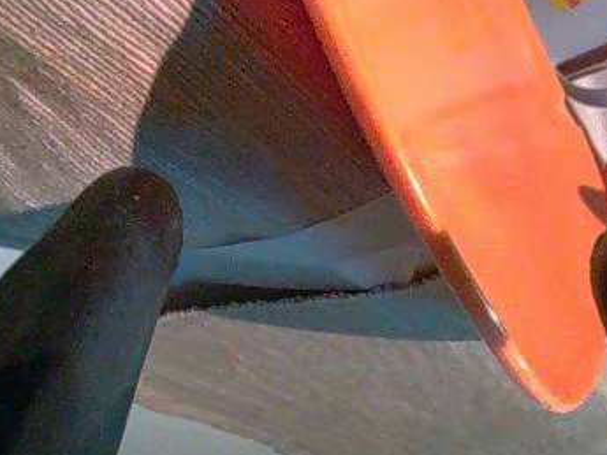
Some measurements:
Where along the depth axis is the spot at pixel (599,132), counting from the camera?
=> ~33.7 cm.
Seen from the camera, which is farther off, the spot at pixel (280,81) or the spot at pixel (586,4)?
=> The spot at pixel (586,4).
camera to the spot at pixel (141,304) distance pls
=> ~9.1 cm.
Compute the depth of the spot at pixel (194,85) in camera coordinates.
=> ~12.1 cm.
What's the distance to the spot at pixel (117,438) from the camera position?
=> ~8.6 cm.
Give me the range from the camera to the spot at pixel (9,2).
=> ~10.6 cm.
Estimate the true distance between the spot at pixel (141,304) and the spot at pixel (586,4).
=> ~28.6 cm.
